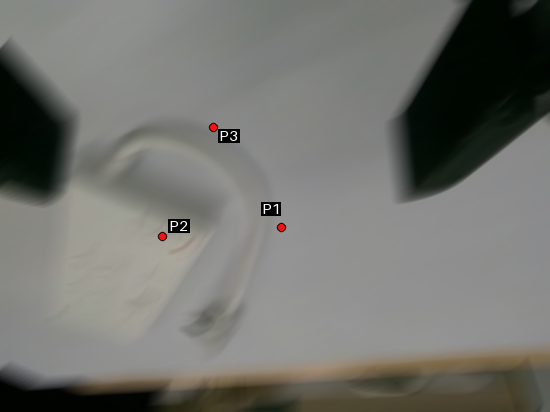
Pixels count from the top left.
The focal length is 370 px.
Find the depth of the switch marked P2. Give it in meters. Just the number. 0.227
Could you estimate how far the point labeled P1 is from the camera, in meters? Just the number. 0.251
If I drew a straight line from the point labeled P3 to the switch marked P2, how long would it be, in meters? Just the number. 0.076
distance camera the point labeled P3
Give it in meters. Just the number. 0.196
